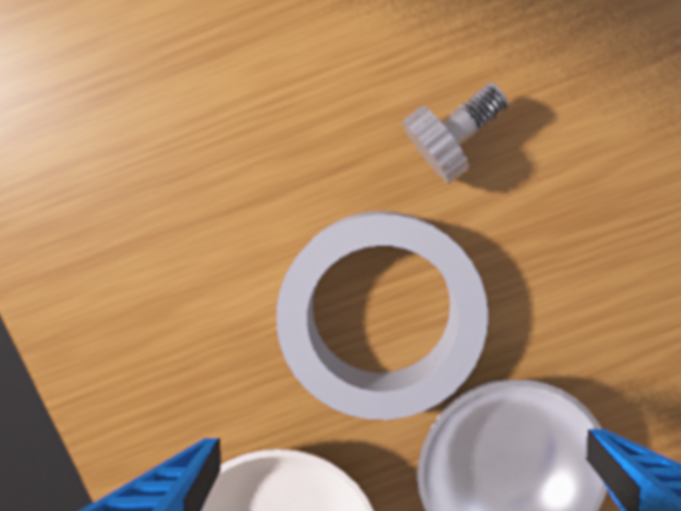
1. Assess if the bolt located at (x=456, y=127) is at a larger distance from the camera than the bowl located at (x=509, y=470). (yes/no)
no
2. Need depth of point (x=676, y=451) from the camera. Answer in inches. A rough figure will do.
about 11 in
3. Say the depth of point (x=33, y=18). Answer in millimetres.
about 256 mm
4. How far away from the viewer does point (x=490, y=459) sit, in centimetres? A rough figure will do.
about 28 cm
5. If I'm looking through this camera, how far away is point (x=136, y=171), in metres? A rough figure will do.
about 0.27 m
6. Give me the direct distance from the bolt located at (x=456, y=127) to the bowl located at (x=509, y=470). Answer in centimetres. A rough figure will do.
about 19 cm
